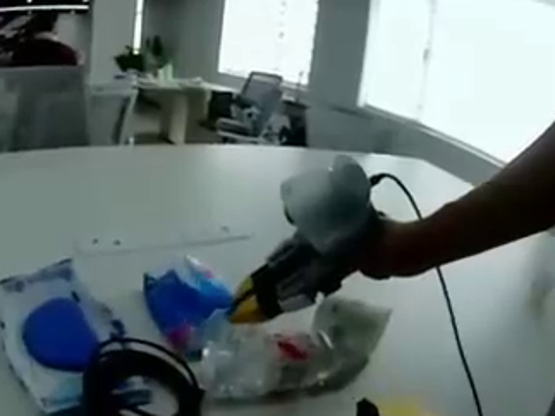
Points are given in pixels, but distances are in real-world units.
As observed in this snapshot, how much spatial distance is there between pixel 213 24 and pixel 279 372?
478.1cm

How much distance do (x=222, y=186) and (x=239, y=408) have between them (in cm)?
50.5

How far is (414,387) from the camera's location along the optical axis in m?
0.354

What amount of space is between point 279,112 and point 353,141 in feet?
2.000

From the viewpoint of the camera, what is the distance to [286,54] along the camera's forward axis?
341.6cm

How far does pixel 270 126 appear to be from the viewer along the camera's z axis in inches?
106.30

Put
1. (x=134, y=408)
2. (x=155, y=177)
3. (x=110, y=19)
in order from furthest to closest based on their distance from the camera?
(x=110, y=19)
(x=155, y=177)
(x=134, y=408)

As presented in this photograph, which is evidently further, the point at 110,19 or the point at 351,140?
the point at 110,19

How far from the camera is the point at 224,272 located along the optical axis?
0.481 meters

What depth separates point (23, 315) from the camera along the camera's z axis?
32.6 cm

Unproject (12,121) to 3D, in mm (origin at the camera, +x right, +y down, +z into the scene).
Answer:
(-823, -300, 918)

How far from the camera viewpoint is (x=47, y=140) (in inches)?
39.19

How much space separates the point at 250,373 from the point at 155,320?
128mm

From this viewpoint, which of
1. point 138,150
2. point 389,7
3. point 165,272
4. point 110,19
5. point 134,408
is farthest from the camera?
point 110,19

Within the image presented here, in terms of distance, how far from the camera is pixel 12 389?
0.243 m

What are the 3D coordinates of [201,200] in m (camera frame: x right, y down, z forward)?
(-0.141, -0.015, 0.670)

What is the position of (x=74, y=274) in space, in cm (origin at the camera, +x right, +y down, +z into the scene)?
(-25.0, 8.3, 39.8)

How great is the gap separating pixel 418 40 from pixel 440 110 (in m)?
0.520

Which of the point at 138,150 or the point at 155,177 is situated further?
the point at 138,150

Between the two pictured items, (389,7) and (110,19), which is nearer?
(389,7)

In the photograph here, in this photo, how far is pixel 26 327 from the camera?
31.0 cm

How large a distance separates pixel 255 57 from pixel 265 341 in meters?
3.915

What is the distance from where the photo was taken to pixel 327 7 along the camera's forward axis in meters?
2.813
